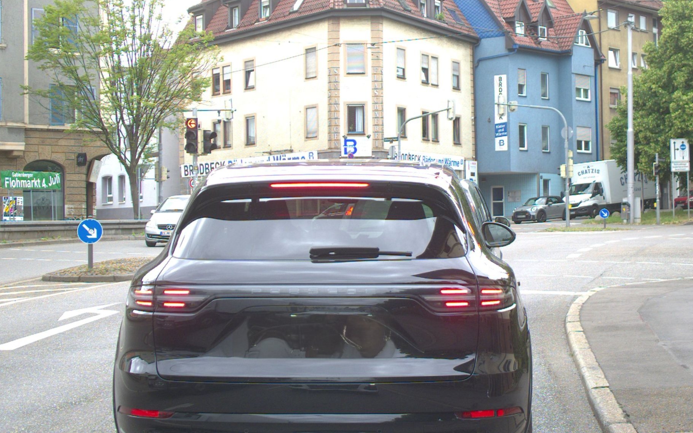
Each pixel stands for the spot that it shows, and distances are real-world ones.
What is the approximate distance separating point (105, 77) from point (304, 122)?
16123mm

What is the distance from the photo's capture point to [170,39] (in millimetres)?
49825

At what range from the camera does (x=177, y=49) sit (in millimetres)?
53362

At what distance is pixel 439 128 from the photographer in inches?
2903

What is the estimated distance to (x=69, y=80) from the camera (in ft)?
178

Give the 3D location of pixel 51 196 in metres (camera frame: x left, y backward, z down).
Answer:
(12.76, -56.49, -0.84)

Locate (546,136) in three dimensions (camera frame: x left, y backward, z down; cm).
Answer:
(-1217, -7943, -482)

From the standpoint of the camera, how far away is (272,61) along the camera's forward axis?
243 feet

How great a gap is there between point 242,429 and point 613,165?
72716 millimetres

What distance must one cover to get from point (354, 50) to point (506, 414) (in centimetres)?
6412

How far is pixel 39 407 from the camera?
8.91 meters

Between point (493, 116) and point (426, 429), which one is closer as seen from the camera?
point (426, 429)

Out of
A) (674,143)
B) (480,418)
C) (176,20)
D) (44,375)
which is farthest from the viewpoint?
(674,143)

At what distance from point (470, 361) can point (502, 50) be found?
7410 cm

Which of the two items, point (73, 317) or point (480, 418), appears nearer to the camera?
point (480, 418)

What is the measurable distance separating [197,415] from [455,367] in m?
1.14

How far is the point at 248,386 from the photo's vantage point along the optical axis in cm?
560

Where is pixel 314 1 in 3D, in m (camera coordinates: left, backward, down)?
(1.75, -71.31, -11.68)

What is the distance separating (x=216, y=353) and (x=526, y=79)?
73.9 m

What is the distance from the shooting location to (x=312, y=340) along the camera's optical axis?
222 inches

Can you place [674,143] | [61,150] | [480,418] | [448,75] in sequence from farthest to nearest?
[448,75] → [674,143] → [61,150] → [480,418]

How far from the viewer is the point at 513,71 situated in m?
77.8

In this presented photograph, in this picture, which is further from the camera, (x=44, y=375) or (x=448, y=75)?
(x=448, y=75)
